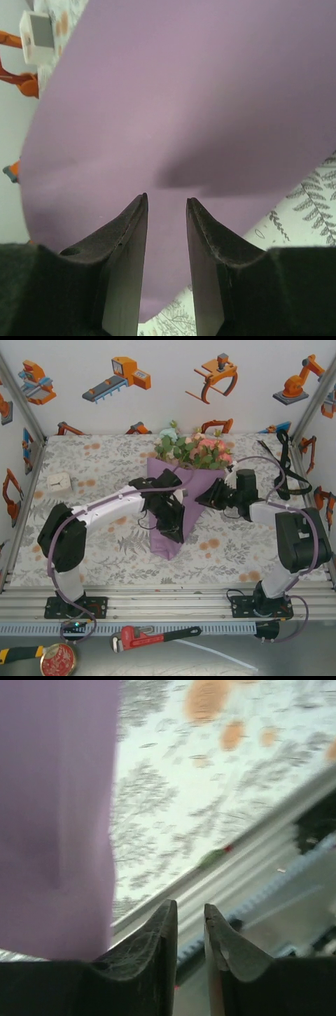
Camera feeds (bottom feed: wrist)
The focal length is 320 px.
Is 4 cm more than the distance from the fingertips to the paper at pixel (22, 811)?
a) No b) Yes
a
